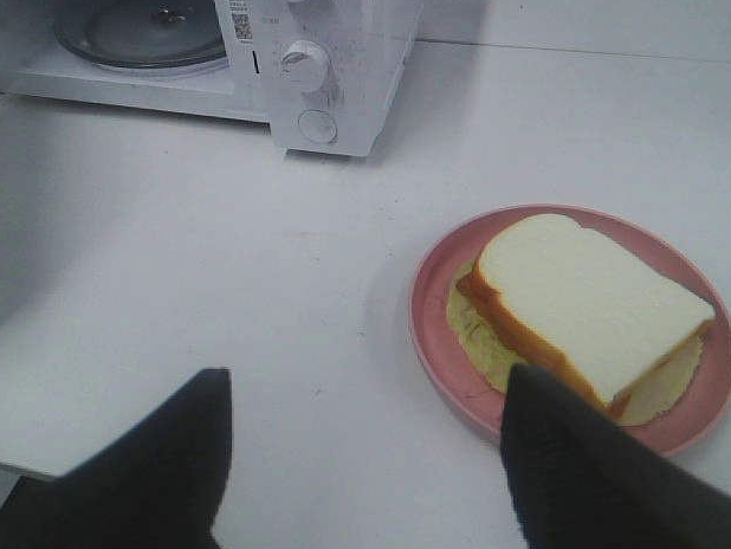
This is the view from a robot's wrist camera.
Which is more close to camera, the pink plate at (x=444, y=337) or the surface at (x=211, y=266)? pink plate at (x=444, y=337)
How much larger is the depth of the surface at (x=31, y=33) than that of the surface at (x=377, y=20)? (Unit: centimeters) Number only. 15.9
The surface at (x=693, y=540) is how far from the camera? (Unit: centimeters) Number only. 6.3
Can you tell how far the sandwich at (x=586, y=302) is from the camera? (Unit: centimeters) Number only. 37.6
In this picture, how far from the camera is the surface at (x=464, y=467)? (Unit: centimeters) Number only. 36.5
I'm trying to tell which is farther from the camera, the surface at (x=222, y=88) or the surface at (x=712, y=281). surface at (x=222, y=88)
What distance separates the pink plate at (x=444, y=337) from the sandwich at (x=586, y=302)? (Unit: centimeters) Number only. 9.5
